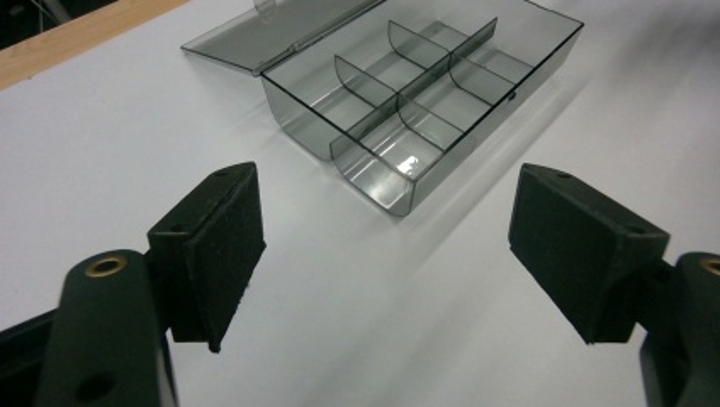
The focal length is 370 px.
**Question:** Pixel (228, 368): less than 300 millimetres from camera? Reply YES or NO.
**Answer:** YES

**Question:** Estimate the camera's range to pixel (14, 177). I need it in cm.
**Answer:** 24.7

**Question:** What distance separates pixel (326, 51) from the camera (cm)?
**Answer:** 25.6

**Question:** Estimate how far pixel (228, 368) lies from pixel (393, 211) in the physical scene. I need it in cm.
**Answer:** 12.0

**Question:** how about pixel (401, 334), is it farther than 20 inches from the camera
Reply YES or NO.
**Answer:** NO

